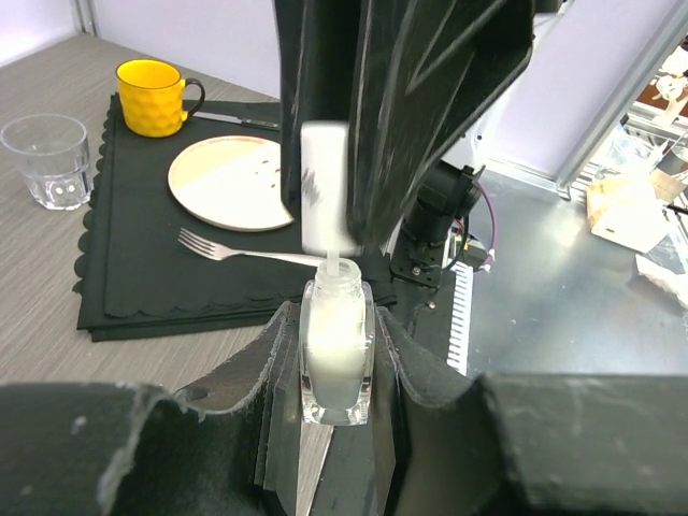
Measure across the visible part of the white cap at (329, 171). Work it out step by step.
True size: about 3.0 cm
Opposite edges: (329, 121), (330, 252)
Size in pixels = sqrt((330 - 329)^2 + (252 - 121)^2) = 131 px
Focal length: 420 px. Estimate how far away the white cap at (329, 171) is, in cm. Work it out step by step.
Distance = focal length * true size / size in pixels = 420 * 3.0 / 131 = 9.6 cm
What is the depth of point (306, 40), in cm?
9.5
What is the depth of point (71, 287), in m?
0.451
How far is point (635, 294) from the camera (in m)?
0.653
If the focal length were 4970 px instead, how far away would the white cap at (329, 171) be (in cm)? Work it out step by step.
Distance = focal length * true size / size in pixels = 4970 * 3.0 / 131 = 113.8 cm
